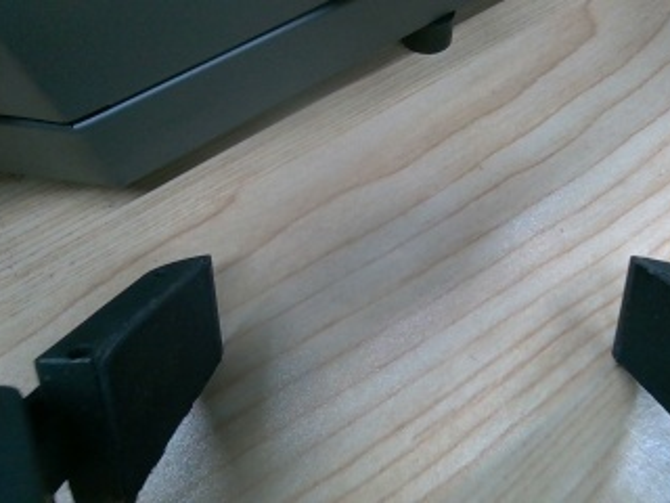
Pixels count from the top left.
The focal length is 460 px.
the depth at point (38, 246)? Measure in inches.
about 6.8 inches
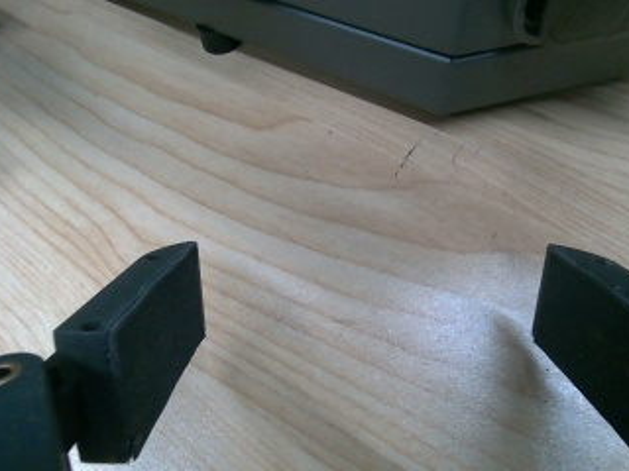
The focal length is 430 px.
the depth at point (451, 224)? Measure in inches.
about 7.2 inches
